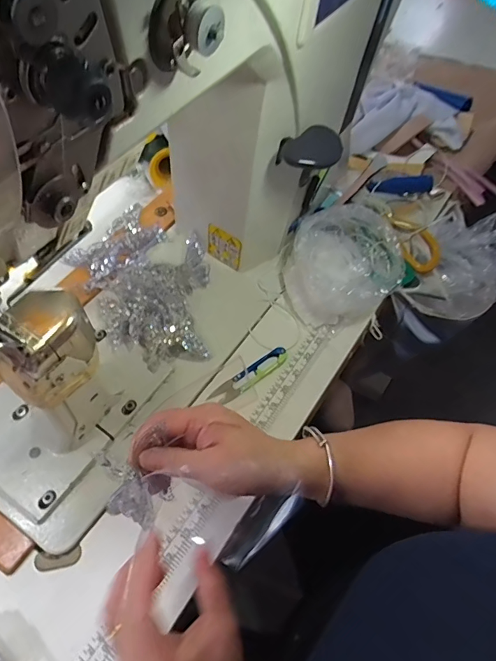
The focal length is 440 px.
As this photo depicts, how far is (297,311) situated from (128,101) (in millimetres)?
350

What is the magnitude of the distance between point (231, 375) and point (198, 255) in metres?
0.17

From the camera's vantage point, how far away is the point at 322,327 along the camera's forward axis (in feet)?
1.74

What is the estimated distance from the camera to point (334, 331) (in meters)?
0.53

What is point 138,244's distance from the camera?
0.57 meters

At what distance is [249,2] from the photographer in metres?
0.25

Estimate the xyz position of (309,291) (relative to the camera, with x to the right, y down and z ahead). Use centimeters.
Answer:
(7.1, -4.5, 50.6)

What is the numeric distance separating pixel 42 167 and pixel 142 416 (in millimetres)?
319

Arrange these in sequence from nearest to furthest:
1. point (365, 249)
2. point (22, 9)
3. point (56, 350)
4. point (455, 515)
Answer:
point (22, 9), point (56, 350), point (455, 515), point (365, 249)

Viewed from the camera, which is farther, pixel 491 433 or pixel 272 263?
pixel 272 263

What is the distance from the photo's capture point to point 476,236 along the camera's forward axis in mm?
570

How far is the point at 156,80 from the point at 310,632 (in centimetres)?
50.8

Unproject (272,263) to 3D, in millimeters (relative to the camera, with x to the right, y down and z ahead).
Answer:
(32, -90, 584)

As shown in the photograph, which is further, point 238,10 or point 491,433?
point 491,433

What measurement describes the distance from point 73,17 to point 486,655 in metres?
0.35

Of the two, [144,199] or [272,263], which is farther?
[144,199]

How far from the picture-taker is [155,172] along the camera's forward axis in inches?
25.75

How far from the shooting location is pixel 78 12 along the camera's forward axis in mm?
171

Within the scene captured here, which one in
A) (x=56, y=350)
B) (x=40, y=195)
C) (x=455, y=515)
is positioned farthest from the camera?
(x=455, y=515)

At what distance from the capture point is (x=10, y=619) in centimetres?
37.7

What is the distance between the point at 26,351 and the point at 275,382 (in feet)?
0.88

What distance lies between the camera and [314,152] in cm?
40.8

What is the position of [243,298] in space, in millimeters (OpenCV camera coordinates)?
(-6, -42, 565)
